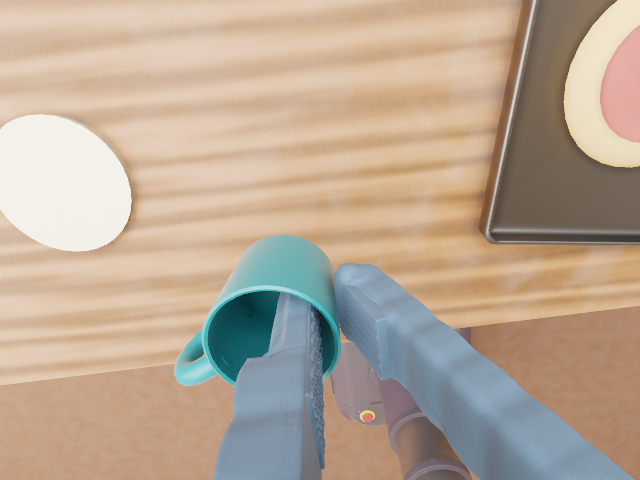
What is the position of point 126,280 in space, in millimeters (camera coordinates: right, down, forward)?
(-156, 33, 308)

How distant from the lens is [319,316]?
191mm

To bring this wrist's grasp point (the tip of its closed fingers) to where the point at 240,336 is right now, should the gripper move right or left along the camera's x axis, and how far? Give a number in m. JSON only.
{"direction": "left", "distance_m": 0.040}

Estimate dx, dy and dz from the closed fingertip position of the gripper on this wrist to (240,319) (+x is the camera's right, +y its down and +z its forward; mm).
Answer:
(-41, 17, 1)

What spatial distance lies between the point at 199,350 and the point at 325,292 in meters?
0.085

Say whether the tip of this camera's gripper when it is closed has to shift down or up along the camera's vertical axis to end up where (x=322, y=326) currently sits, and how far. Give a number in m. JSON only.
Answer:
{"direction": "down", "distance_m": 0.020}

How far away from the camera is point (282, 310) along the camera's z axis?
0.168 m

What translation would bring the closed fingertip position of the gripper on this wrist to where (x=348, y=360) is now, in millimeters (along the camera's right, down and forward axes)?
(84, 323, 898)

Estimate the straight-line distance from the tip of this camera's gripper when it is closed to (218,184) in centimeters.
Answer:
12.4

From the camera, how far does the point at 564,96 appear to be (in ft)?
0.822

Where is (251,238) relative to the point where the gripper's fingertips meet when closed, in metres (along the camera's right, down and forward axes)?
(-0.052, -0.027, 0.092)

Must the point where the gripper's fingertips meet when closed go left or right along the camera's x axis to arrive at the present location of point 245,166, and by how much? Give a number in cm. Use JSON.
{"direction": "left", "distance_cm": 5.2}

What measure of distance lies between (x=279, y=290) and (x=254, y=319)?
0.229 feet

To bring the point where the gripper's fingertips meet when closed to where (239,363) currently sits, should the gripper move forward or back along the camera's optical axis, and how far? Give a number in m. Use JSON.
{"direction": "back", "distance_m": 0.020}

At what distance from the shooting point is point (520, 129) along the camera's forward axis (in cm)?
26.1

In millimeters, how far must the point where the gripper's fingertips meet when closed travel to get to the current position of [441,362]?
92

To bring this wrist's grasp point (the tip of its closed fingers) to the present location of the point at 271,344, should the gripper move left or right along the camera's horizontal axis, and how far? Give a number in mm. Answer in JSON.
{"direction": "left", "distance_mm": 18}

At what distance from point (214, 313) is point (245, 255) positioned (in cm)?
4.3

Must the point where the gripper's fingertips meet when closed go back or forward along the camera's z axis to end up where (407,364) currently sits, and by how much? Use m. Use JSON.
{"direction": "back", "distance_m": 0.060}

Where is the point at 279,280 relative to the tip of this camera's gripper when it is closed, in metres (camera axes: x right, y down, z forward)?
(-0.015, -0.009, -0.046)
